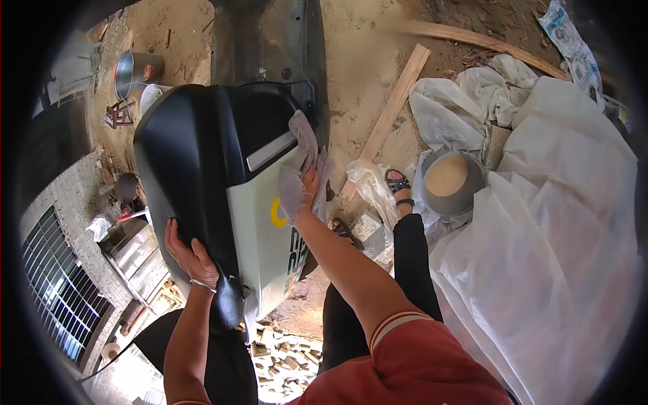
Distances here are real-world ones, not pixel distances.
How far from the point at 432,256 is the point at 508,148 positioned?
62.4 centimetres

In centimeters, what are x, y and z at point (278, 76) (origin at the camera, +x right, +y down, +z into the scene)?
(-15.7, -36.4, 47.5)

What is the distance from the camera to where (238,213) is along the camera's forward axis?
0.38 meters

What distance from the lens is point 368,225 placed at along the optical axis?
103.9cm

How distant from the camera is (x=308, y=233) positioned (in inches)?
15.48

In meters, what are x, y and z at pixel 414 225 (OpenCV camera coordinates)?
(0.302, 0.069, 0.757)

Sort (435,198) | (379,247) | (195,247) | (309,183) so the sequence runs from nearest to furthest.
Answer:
(195,247) → (309,183) → (435,198) → (379,247)

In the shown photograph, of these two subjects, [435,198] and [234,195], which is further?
[435,198]

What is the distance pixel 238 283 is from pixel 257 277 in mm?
49

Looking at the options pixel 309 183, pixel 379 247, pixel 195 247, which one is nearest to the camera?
pixel 195 247

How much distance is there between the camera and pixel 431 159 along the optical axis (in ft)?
2.78

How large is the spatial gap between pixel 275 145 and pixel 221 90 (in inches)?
7.05

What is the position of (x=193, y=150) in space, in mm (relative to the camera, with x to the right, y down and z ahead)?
(-259, -104, 303)

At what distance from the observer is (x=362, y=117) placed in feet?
2.69

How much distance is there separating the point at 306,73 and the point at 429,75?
0.54 m

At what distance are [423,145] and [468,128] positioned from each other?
0.23 metres

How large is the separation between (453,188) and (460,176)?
7.3 cm

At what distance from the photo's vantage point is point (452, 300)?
0.70m

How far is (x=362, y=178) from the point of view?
2.899 ft

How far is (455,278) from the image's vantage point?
2.023ft

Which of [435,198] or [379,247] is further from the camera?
[379,247]

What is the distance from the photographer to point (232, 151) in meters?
0.35
